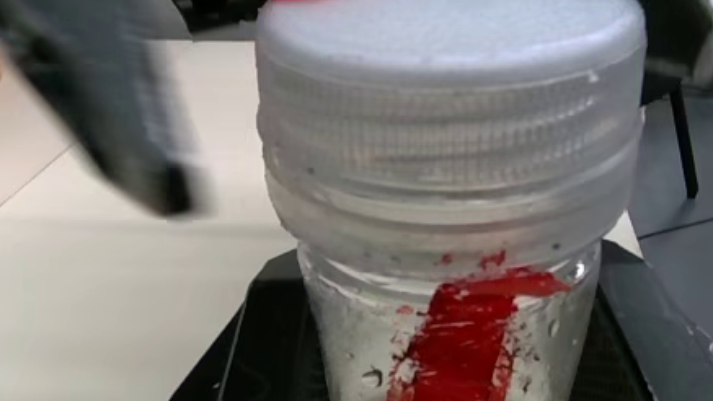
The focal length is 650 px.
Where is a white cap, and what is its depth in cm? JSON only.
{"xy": [449, 105], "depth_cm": 5.1}
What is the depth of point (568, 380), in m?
0.07
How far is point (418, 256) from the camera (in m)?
0.06
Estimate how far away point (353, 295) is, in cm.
6.2
